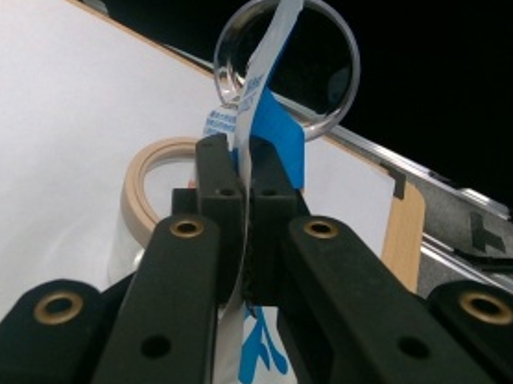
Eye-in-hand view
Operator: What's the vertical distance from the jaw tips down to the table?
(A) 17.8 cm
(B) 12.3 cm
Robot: (A) 17.8 cm
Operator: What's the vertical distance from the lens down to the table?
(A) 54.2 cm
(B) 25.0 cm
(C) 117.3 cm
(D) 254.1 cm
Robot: (B) 25.0 cm
